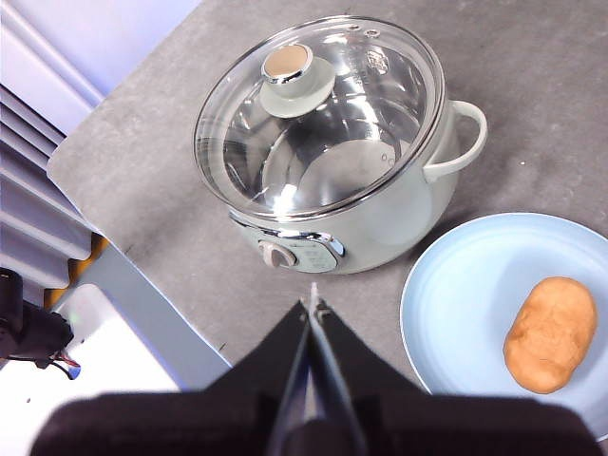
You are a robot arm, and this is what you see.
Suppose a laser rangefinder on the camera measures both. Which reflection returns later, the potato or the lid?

The lid.

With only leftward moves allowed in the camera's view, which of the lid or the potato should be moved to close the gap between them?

The potato.

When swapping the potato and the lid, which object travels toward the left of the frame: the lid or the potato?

The potato.

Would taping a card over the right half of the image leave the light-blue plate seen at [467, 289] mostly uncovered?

No.

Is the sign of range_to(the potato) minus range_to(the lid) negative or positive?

Negative.

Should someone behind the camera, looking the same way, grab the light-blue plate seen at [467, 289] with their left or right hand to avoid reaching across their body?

Right.

